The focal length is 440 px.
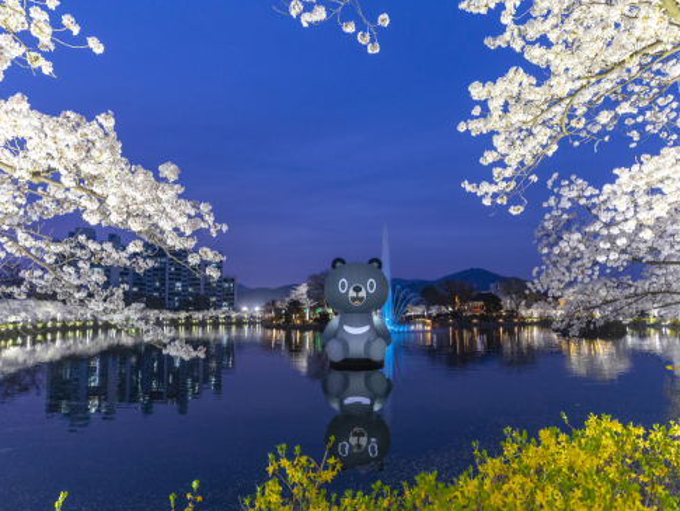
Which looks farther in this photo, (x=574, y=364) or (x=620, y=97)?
(x=574, y=364)

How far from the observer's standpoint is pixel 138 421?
878 cm

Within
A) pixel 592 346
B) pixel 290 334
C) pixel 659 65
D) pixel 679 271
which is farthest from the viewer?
pixel 290 334

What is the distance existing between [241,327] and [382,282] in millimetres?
51796

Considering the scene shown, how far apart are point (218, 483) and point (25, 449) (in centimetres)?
379

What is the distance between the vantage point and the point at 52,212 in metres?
7.34

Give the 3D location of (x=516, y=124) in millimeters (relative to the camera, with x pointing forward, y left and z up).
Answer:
(5979, -2400, 1774)

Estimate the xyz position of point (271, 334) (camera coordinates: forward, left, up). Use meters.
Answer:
(42.25, 6.58, -7.64)

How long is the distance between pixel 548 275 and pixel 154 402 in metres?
10.5

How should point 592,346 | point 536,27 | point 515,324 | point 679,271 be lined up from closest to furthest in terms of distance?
point 536,27 < point 679,271 < point 592,346 < point 515,324

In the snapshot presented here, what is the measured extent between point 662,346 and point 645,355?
6936 millimetres

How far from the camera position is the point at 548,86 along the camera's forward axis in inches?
232

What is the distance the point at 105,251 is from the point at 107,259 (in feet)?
0.41

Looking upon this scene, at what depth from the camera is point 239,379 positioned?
13.8 m

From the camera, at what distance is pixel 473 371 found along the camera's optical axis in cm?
1480

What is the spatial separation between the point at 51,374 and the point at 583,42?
17.4 m

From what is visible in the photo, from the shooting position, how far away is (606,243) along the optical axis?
361 inches

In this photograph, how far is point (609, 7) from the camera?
4808mm

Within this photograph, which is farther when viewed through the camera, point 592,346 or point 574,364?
point 592,346

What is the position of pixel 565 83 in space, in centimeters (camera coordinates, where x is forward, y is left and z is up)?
(550, -282, 214)

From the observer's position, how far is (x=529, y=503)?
273 cm

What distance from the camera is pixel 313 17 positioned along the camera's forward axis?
17.1 ft

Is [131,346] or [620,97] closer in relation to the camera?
[620,97]
